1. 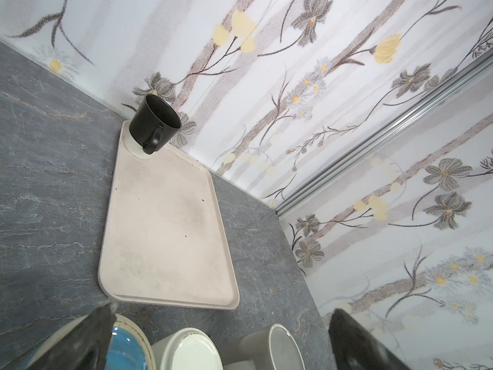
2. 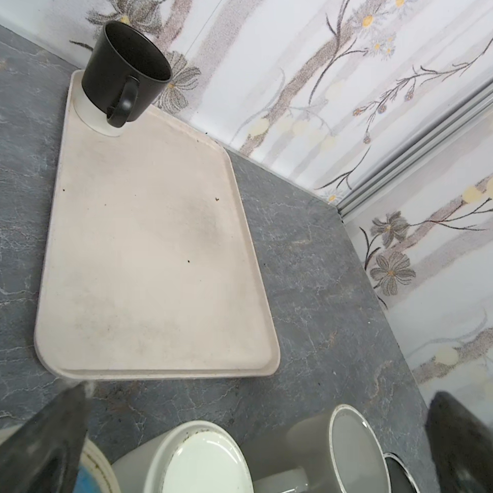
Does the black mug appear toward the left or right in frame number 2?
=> left
